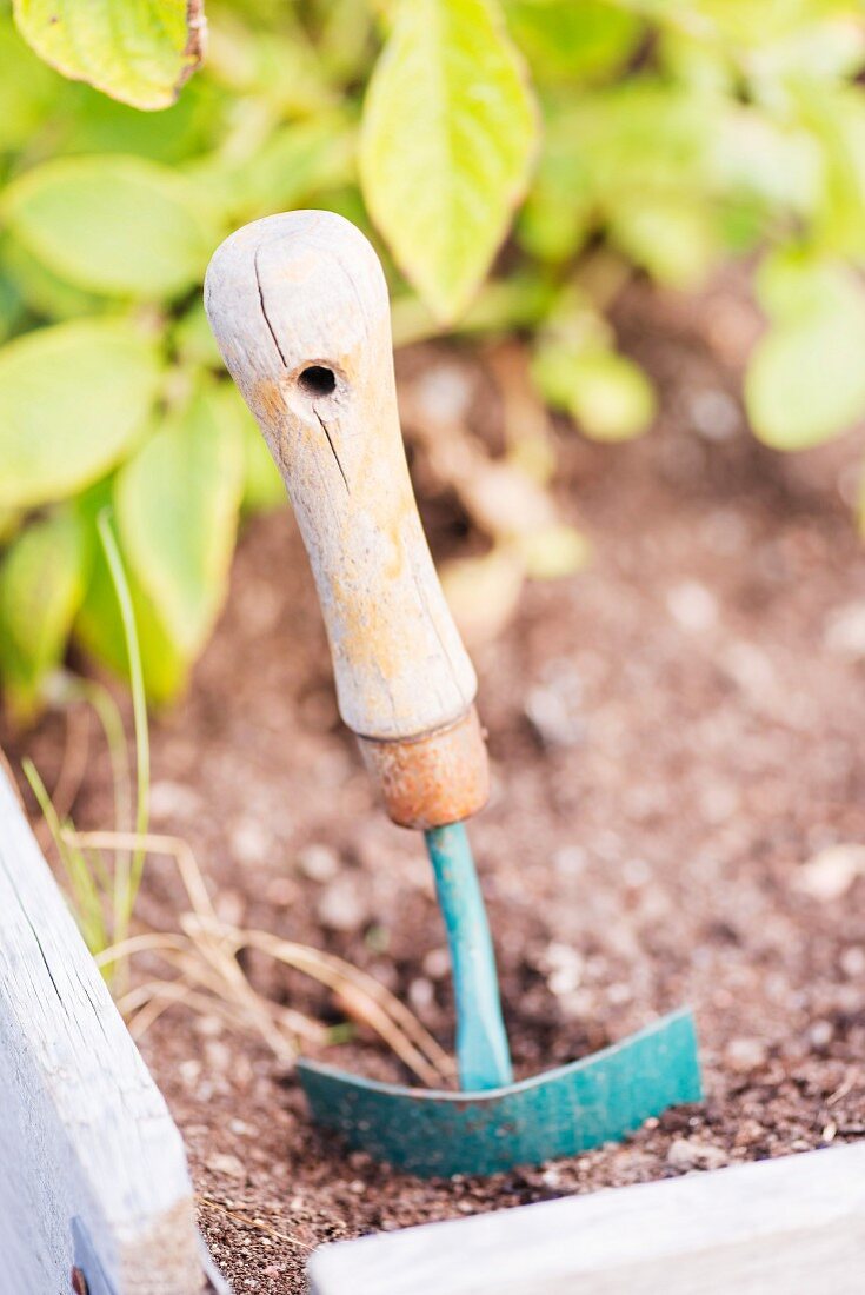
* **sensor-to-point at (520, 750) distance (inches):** 21.5
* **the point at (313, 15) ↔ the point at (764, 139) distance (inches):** 5.6
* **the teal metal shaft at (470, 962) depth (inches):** 16.2
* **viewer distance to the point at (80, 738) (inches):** 21.5
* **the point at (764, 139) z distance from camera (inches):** 22.8
